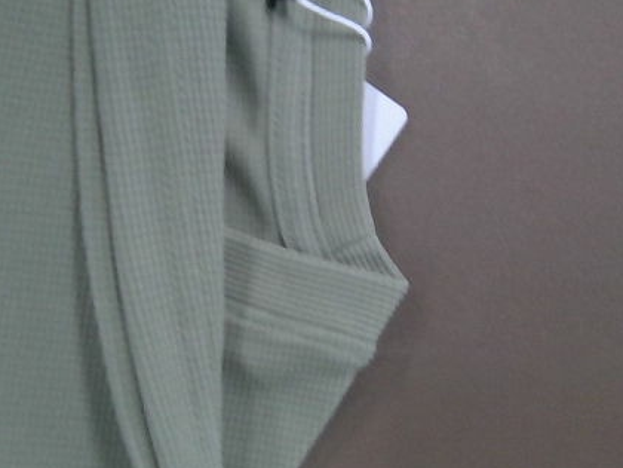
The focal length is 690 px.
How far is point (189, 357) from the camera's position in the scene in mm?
180

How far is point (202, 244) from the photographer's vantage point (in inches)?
7.20

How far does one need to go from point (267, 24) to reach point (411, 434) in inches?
4.82

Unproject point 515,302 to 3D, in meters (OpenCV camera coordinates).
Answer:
(0.061, 0.020, 0.205)

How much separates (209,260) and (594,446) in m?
0.129

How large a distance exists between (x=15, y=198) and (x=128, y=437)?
69mm

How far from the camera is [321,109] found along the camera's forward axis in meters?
0.192

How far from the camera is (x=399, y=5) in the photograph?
0.660 ft

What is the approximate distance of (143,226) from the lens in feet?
0.585

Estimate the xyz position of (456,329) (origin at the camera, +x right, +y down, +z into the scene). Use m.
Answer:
(0.042, 0.028, 0.201)

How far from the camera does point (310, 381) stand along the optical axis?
18.6cm

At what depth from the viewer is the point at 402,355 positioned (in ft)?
0.650

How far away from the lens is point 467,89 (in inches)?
8.05

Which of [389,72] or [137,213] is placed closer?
[137,213]

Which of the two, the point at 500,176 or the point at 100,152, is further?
the point at 500,176

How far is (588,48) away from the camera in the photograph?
0.212 metres

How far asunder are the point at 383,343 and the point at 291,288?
0.033 metres

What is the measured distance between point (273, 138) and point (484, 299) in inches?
3.05

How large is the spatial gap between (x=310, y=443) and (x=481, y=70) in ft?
0.388

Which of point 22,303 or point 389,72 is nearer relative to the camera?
point 22,303

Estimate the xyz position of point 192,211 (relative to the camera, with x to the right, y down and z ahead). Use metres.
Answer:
(-0.032, -0.006, 0.182)
